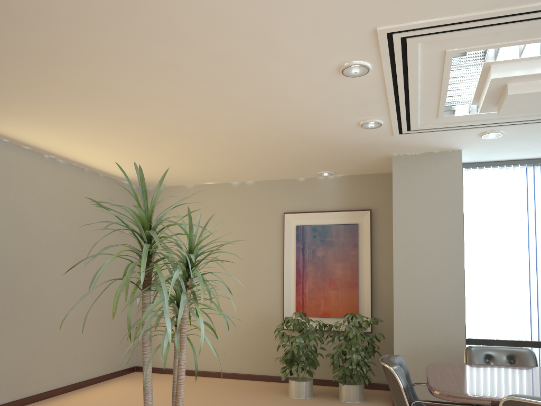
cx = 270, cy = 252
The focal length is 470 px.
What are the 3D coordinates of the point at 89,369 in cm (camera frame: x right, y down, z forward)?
(-255, 165, 658)

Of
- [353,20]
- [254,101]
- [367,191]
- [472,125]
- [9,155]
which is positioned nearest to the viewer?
[353,20]

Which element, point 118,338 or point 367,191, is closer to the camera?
point 367,191

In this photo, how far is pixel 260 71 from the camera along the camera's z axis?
11.5 ft

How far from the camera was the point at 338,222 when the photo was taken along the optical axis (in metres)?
6.77

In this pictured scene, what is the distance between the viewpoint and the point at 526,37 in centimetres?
299

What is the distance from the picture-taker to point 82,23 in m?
2.87

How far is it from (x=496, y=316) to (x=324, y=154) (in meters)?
3.00

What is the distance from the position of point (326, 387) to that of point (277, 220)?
2543mm

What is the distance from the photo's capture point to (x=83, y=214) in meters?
6.50

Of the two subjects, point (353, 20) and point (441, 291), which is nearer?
point (353, 20)

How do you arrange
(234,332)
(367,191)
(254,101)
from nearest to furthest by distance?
1. (254,101)
2. (367,191)
3. (234,332)

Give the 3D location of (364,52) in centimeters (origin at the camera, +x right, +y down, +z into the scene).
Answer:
(64, -137, 320)

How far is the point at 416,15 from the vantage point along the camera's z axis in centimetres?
275

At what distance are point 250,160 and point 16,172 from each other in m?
2.77

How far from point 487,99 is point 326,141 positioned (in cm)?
183

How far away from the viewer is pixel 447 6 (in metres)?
2.66

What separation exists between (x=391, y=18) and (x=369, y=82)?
0.89 meters

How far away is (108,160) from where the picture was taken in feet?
20.0

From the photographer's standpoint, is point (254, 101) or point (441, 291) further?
point (441, 291)

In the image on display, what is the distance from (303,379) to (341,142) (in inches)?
120

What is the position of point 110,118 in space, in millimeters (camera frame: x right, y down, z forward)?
(-1561, -1302, 4534)

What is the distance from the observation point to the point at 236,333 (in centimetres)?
715
